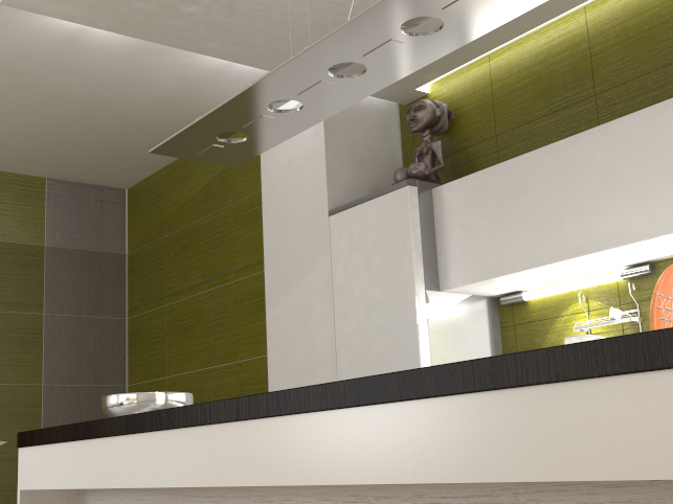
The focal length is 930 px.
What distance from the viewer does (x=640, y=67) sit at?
3482mm

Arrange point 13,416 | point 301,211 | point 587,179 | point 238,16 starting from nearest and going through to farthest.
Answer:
point 587,179 → point 238,16 → point 301,211 → point 13,416

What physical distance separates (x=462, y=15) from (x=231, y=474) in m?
1.18

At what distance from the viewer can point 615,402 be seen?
129 cm

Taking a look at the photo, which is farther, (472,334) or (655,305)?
(472,334)

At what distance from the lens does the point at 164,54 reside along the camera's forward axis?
4.04 m

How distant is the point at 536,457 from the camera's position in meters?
1.39

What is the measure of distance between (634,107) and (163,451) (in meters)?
2.19

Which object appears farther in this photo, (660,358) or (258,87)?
(258,87)

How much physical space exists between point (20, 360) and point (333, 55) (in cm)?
362

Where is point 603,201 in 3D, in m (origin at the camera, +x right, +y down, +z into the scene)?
(0.90, -0.17, 3.15)

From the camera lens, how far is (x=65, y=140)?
5012mm

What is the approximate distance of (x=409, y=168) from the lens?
4.04 meters

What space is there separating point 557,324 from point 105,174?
3.08 m

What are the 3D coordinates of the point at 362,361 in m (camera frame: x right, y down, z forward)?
(0.11, 0.46, 3.88)

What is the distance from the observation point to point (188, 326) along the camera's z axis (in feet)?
16.7

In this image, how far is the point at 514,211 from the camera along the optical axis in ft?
11.4

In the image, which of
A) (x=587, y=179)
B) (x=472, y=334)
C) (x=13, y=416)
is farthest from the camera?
(x=13, y=416)

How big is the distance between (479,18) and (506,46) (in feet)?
6.29

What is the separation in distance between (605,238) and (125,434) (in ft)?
5.53

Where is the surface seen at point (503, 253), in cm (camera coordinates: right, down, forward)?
(63, 1, 348)

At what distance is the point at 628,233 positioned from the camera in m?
3.06
